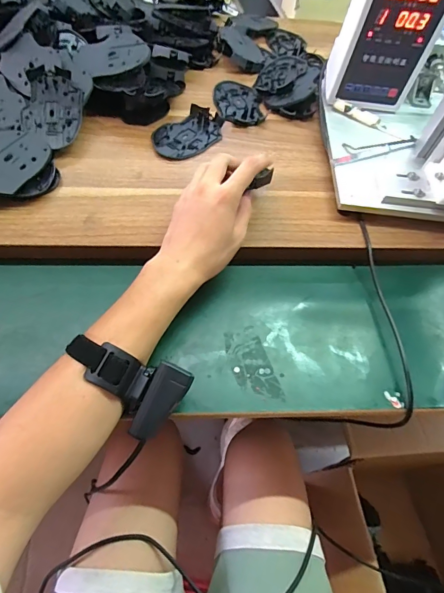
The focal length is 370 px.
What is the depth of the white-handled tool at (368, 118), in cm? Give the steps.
Edge pixels: (332, 105), (396, 135)
True span across the line of sight ≈ 10.1 cm
Apparent span = √((396 − 332)² + (135 − 105)²) = 71 px
Depth = focal length × true span / apparent span = 370 × 10.1 / 71 = 52.6 cm
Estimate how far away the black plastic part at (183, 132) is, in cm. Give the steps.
Edge pixels: (157, 154), (217, 113)
True span across the line of sight ≈ 10.3 cm
Apparent span = √((217 − 157)² + (154 − 113)²) = 73 px
Depth = focal length × true span / apparent span = 370 × 10.3 / 73 = 52.2 cm
